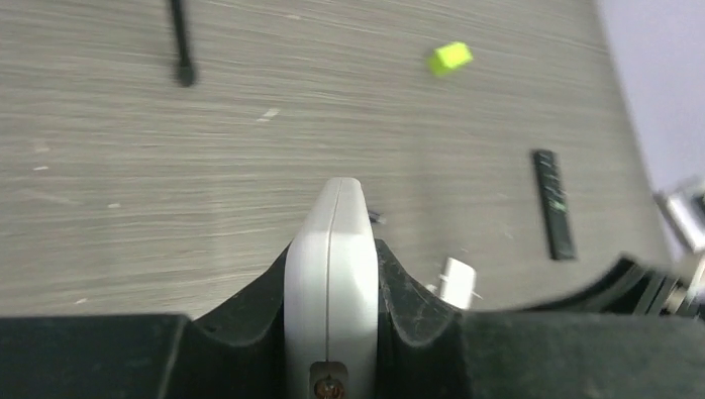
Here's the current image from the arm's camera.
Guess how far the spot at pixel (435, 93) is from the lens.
Approx. 541 mm.
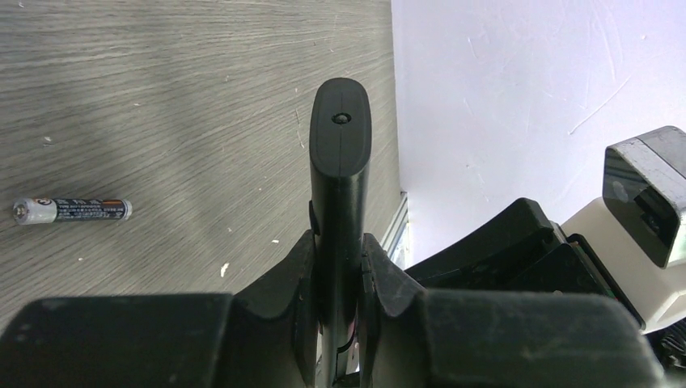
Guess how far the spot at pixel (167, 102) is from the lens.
Approx. 191 mm.
